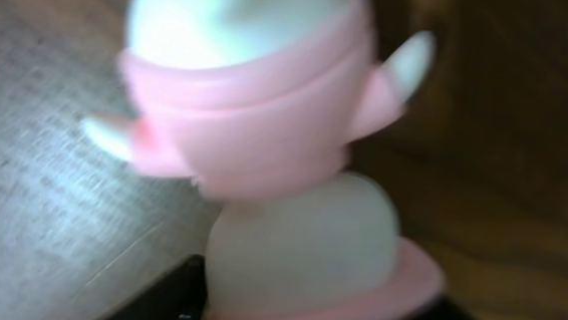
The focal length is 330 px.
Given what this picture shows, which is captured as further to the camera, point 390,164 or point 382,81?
point 390,164

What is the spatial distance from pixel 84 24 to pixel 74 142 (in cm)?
3.5

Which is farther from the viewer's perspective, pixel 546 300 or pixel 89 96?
pixel 546 300

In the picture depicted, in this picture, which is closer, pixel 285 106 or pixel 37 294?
pixel 285 106

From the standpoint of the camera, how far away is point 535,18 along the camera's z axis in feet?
0.315

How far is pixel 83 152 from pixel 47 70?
25 mm

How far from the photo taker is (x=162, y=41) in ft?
0.227

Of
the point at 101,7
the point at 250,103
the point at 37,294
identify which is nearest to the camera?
the point at 250,103

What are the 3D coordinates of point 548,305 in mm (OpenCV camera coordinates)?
(105, 58, 125)

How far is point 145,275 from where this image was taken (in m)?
0.113

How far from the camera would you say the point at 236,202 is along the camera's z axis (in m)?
0.080

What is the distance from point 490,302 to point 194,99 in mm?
132

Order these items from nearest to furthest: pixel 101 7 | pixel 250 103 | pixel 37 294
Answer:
pixel 250 103
pixel 101 7
pixel 37 294

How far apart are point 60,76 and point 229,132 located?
6.0 cm

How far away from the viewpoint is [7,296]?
0.112 m

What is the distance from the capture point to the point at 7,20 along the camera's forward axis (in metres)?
0.090

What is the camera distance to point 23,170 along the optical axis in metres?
0.101

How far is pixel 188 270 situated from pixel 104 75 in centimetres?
6.0

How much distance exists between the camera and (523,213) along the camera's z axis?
0.113 metres

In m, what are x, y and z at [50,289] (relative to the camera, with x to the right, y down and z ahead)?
(-0.080, 0.044, 0.112)

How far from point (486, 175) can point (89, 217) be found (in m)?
0.132

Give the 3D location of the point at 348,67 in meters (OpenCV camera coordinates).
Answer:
(0.014, -0.020, 0.071)

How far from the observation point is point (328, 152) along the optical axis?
0.077 meters
